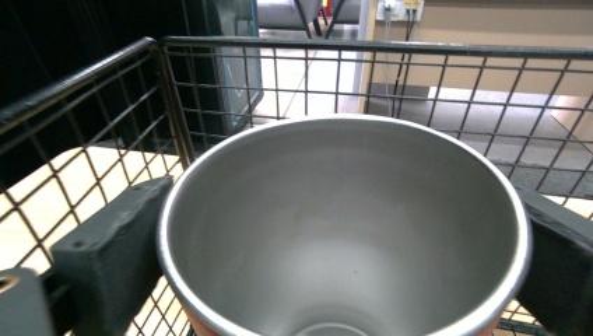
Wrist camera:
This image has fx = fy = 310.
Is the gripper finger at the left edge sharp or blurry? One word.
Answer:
Blurry
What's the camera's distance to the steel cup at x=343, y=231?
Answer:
4.3 inches.
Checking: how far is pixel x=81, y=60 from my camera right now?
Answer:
42.9 inches from the camera.
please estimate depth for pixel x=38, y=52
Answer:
I'd estimate 37.3 inches.
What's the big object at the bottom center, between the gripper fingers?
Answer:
A metal bowl or cup
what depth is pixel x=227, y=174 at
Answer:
About 3.4 inches from the camera.
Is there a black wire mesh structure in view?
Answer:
Yes, there's black wire mesh in view.
